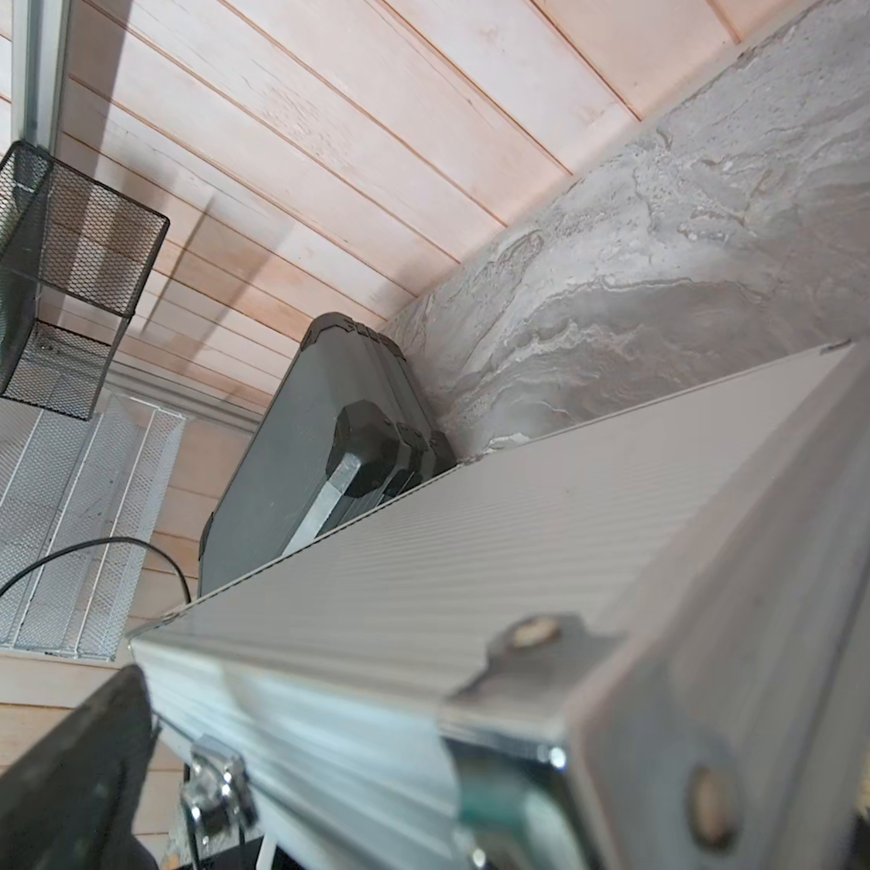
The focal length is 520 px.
**sideways offset the black corner cap at (368, 436) vs gripper
I need it in centimeters. A rough figure will do. Answer in a sentence.**
The left-right offset of the black corner cap at (368, 436) with respect to the end effector is 3 cm to the left.

**Estimate how far from the lens the black corner cap at (368, 436) is. I need it in centimeters. A rough figure will do. Answer in a sentence.**
The estimated depth of the black corner cap at (368, 436) from the camera is 36 cm.

